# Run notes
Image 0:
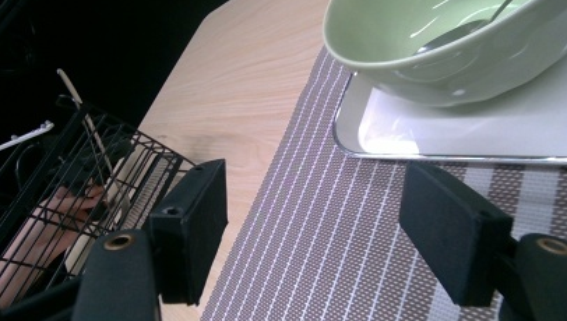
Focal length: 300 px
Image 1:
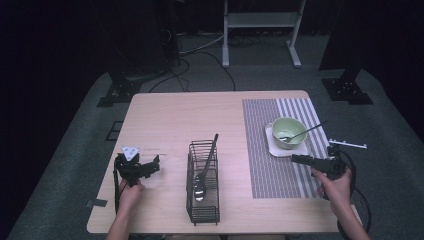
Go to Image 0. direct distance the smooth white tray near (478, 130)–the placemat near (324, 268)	11.0 centimetres
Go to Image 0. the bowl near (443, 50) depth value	10.4 centimetres
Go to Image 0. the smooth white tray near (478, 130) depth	15.0 centimetres
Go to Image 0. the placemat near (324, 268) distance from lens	17.7 centimetres
